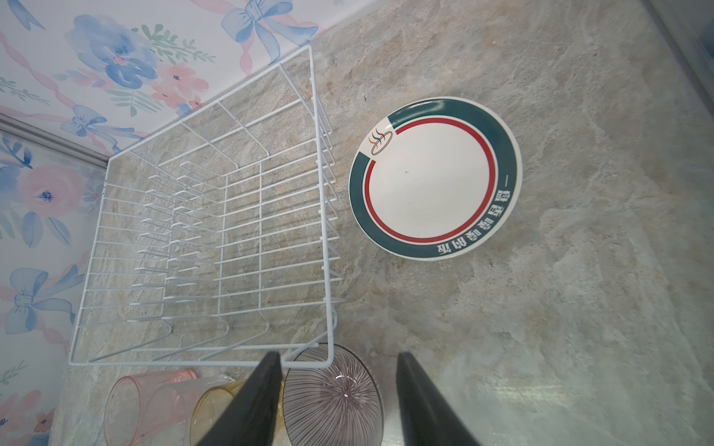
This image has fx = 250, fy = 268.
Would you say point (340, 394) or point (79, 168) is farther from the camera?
point (79, 168)
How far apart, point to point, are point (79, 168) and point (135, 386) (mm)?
742 millimeters
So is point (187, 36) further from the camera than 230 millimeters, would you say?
yep
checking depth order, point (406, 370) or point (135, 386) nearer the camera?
point (406, 370)
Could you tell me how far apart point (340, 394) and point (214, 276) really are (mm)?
285 millimeters
